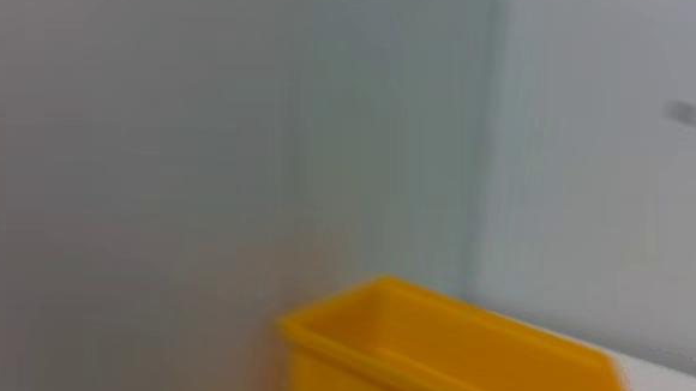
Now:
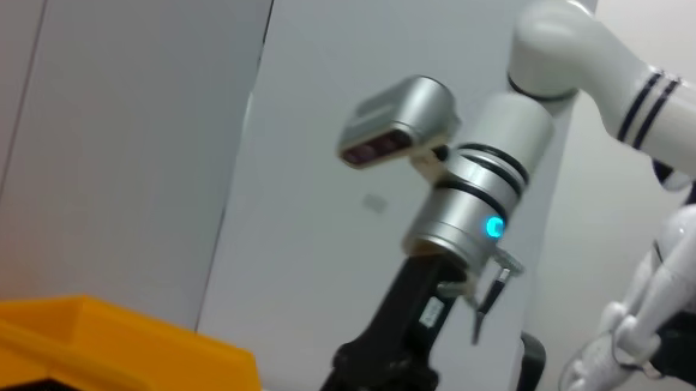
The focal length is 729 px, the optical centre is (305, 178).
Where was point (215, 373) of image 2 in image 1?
[565, 376]
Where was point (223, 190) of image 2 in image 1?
[495, 115]
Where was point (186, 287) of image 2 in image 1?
[465, 228]
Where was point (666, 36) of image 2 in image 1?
out of view
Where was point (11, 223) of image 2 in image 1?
[312, 218]
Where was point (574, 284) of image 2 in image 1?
out of view
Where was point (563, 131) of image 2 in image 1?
out of view
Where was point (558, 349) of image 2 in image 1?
out of view
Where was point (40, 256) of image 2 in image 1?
[339, 242]
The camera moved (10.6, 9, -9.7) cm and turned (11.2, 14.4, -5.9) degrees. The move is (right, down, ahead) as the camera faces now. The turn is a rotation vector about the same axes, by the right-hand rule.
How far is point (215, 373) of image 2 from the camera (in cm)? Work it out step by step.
Match in image 1: (565, 376)
Lens distortion: small
Without the rotation = (565, 376) rotated by (-11.2, -14.4, 5.9) degrees = (354, 542)
Shift in y = 542 - 373 = 169 px
Pixels from centre = 542 - 178 = 364 px
Depth = (focal length * move down - pixels from centre * move ahead) / shift = (729 * 9 - 364 * (-9.7)) / 169 = (6561 - (-3530.8)) / 169 = 10091.8 / 169 = 59.7 cm
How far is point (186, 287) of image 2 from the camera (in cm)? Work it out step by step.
Match in image 1: (465, 228)
Lens distortion: small
Without the rotation = (465, 228) rotated by (-11.2, -14.4, 5.9) degrees = (268, 380)
Shift in y = 380 - 287 = 93 px
Pixels from centre = 380 - 178 = 202 px
Depth = (focal length * move down - pixels from centre * move ahead) / shift = (729 * 9 - 202 * (-9.7)) / 93 = (6561 - (-1959.4)) / 93 = 8520.4 / 93 = 91.6 cm
